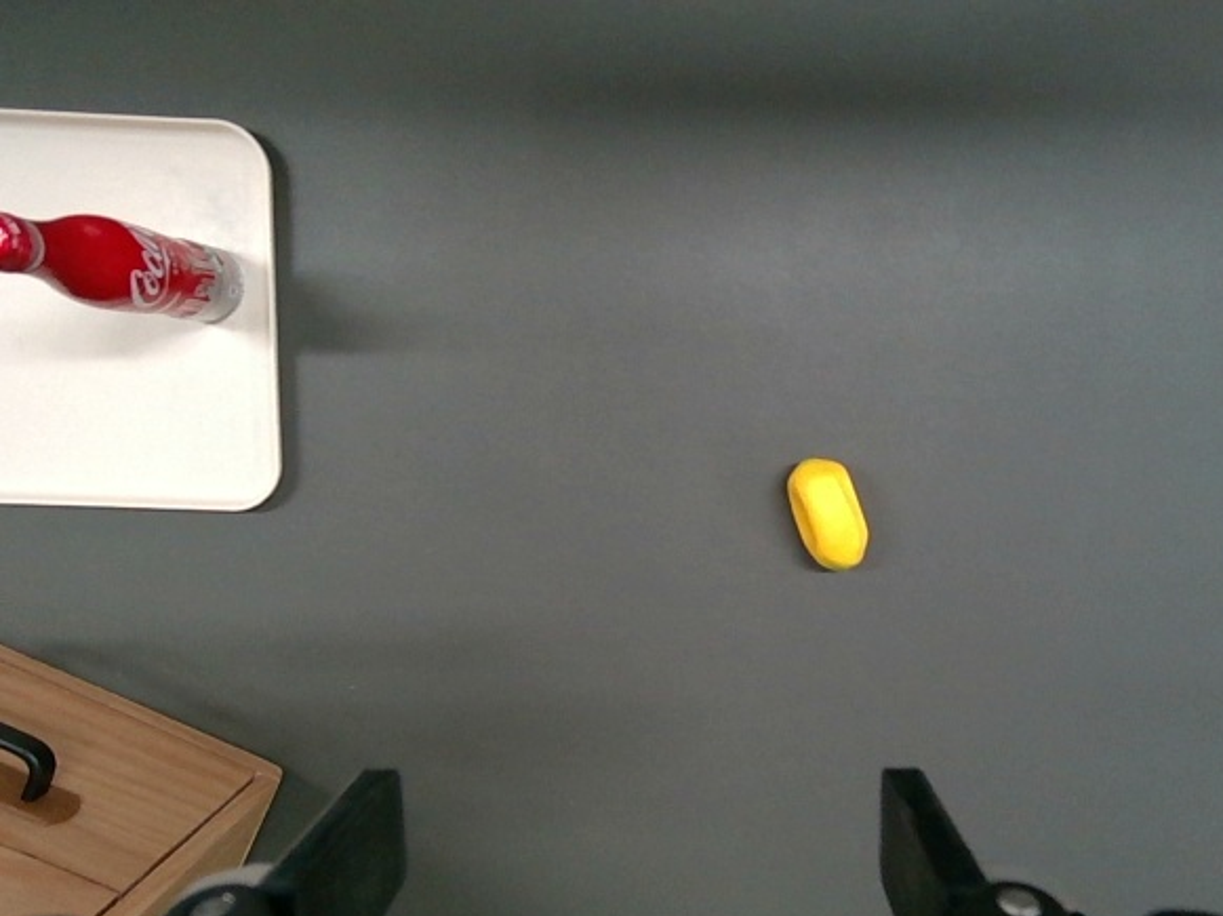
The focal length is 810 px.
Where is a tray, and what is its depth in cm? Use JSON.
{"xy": [150, 411], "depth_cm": 57.5}
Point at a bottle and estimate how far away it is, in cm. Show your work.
Pixel: (123, 266)
Edges: (110, 307), (126, 225)
Span in the image = √((126 − 110)² + (307 − 225)²) = 84 px
Actual span ≈ 4.8 cm
Distance from the camera = focal length × actual span ÷ span in the image = 810 × 4.8 ÷ 84 = 46.3 cm
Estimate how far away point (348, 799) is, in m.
0.126
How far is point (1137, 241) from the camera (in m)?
0.583
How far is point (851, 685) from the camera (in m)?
0.625
